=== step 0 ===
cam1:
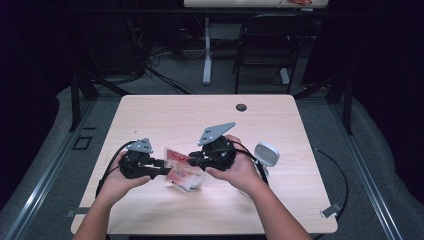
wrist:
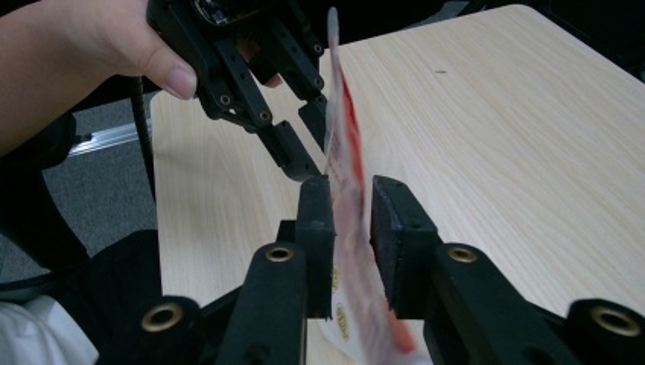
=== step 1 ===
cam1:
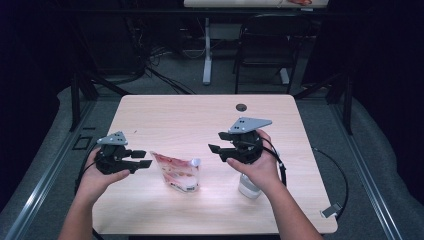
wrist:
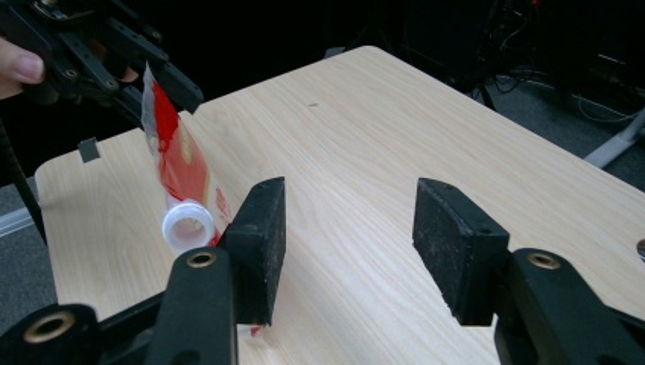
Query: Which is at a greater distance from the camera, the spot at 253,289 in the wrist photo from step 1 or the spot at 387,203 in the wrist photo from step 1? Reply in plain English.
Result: The more distant is the spot at 387,203 in the wrist photo from step 1.
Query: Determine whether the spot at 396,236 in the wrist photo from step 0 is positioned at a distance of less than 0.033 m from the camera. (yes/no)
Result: no
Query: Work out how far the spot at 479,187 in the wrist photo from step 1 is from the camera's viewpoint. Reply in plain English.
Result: That's 0.406 m.
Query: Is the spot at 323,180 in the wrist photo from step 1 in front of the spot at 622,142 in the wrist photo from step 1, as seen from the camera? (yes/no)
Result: yes
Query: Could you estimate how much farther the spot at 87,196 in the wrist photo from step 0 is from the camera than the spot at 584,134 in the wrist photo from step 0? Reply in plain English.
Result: Something like 0.718 m.
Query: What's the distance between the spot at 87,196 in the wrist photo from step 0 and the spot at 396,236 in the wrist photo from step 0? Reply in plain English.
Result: About 1.285 m apart.
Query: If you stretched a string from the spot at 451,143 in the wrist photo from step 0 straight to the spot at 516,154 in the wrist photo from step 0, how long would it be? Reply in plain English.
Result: That's roughly 0.069 m.
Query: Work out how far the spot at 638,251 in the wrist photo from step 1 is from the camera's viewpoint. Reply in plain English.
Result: Roughly 0.345 m from the viewpoint.
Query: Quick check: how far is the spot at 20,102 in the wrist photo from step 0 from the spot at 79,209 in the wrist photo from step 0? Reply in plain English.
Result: ~0.989 m
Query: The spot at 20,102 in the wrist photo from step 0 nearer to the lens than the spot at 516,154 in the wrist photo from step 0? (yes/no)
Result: yes
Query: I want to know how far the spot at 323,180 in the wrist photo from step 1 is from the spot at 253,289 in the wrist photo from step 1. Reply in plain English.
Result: approx 0.344 m
